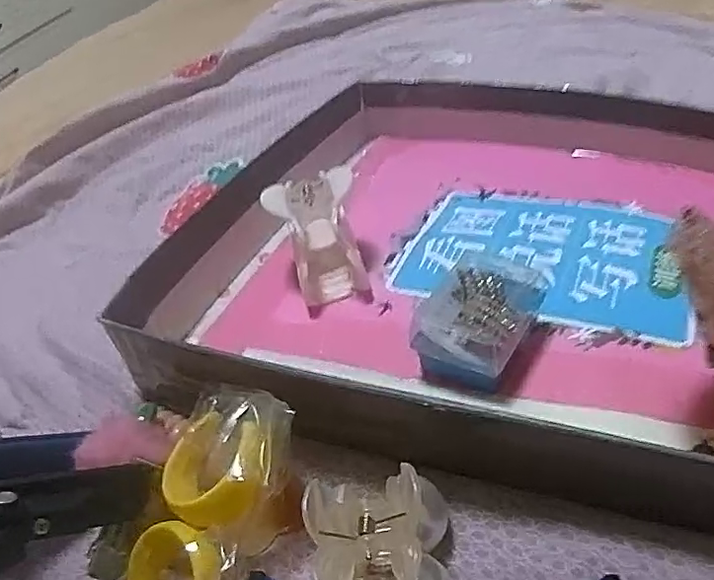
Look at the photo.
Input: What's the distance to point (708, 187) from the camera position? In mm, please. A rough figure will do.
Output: Approx. 276mm
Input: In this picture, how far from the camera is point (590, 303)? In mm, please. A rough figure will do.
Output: Approx. 222mm
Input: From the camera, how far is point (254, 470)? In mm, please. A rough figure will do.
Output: Approx. 160mm
